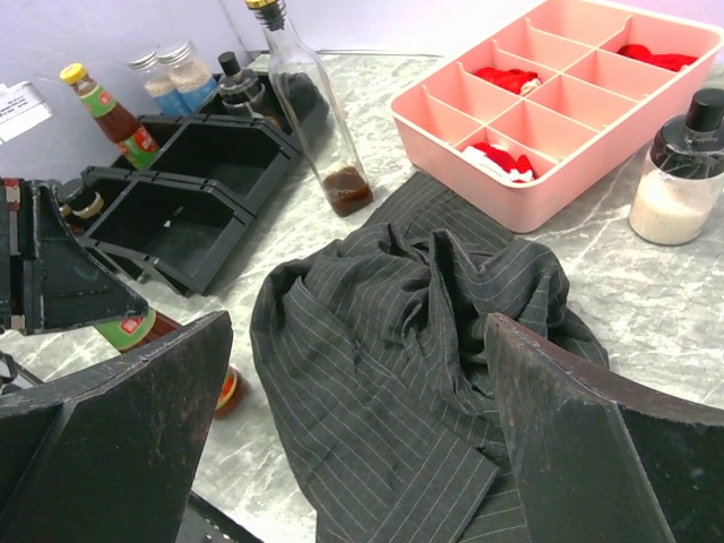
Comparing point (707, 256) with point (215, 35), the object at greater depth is point (215, 35).
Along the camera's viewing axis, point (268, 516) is 379 mm out.
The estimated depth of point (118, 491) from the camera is 86 mm.
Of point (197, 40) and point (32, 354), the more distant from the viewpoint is point (197, 40).
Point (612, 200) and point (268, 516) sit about 461 mm from each other.
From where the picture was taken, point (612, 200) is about 476 mm away.
